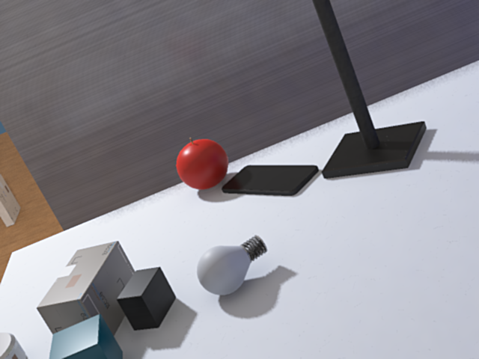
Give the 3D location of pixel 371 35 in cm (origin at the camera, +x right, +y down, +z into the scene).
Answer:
(26.2, -28.6, 152.3)

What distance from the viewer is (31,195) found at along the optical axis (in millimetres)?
4194

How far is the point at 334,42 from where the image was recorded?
1003 millimetres

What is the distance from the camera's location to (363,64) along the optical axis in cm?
154.5

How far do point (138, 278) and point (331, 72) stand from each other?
766mm

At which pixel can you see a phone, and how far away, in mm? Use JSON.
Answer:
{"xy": [270, 179], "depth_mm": 1126}

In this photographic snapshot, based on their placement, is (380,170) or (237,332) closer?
(237,332)

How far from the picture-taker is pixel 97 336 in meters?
0.828

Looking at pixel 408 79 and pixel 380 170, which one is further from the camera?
pixel 408 79

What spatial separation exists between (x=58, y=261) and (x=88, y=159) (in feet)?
1.380

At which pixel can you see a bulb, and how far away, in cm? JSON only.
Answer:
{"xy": [228, 265], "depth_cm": 88.4}

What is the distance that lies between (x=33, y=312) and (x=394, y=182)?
1.729 ft

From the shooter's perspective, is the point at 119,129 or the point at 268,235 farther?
the point at 119,129

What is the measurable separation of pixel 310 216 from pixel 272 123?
0.599 m

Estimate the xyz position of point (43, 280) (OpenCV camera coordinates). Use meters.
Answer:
(-0.294, 0.152, 1.148)

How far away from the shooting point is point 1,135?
5615 millimetres

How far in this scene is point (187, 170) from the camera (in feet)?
3.828

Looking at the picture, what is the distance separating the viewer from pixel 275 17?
1491mm

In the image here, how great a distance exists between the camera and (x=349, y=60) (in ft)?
3.339
